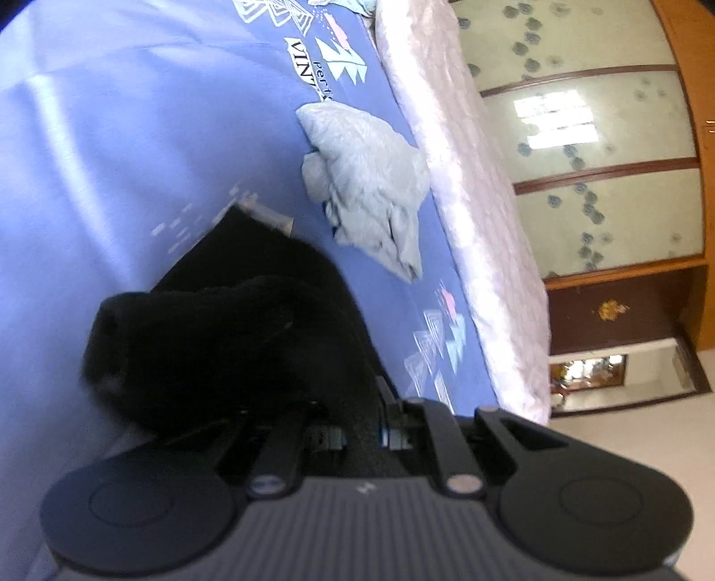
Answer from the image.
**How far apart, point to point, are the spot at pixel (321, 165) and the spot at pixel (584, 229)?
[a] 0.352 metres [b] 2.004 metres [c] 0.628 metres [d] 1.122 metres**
b

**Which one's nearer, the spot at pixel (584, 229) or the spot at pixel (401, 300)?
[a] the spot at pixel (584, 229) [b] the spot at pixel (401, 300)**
b

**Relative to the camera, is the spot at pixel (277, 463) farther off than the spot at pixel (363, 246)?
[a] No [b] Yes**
a

